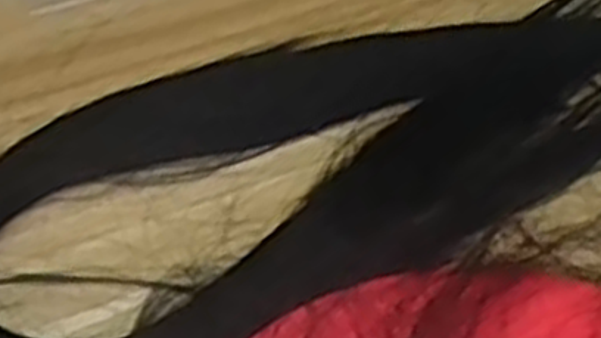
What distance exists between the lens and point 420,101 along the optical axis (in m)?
0.406

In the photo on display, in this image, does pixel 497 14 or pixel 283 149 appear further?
pixel 497 14

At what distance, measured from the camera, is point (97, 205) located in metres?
0.386

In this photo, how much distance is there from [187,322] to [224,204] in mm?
48

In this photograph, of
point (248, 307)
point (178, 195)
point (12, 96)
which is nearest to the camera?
point (248, 307)

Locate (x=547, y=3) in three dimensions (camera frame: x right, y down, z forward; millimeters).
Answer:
(99, -66, 442)

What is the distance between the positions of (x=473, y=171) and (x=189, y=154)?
4.01 inches

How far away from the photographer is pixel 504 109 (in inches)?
15.90

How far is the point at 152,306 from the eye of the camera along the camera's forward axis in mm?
353

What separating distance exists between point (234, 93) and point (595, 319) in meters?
0.240

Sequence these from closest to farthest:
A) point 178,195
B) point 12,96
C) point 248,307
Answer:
point 248,307 → point 178,195 → point 12,96

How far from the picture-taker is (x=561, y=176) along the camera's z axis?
15.14 inches

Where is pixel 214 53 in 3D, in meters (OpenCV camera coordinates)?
(-0.034, -0.045, 0.435)

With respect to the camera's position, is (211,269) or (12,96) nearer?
(211,269)

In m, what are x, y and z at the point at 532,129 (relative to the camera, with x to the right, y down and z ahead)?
(0.084, -0.014, 0.398)

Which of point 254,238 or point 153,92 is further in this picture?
point 153,92

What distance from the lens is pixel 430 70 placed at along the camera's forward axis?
416mm

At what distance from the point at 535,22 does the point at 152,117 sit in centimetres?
15.4

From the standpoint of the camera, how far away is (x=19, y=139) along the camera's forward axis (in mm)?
408

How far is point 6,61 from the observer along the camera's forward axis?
44.4 centimetres

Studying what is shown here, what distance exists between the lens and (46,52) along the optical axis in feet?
1.463

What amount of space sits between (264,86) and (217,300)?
9.9 centimetres
